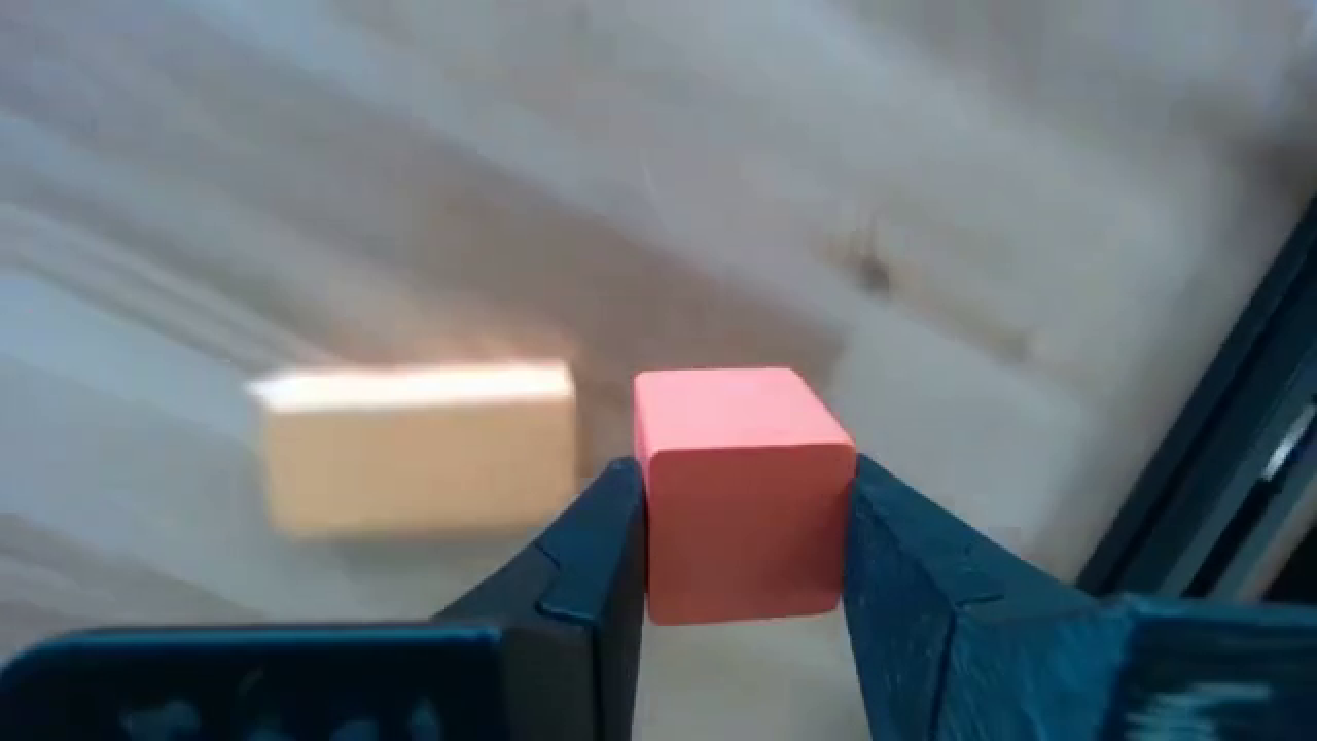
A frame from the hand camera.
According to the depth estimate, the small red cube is 94mm from the camera.
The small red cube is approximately 29mm in width.
